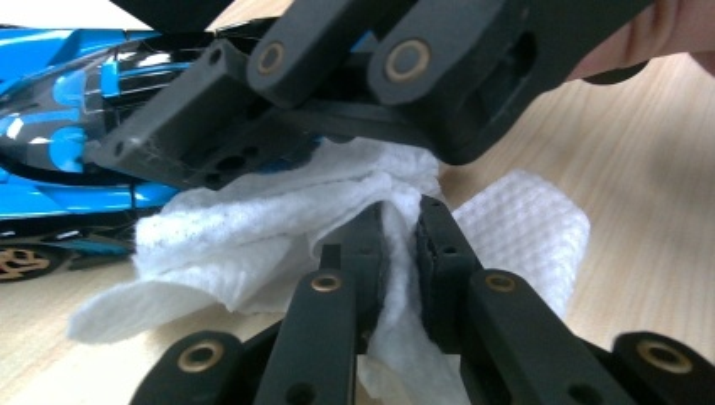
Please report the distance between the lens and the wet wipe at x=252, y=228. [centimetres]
7.5
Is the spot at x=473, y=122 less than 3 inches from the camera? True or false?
true
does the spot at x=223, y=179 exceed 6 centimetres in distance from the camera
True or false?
true
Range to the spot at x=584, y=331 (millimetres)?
116
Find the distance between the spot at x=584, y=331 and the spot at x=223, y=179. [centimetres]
11.7
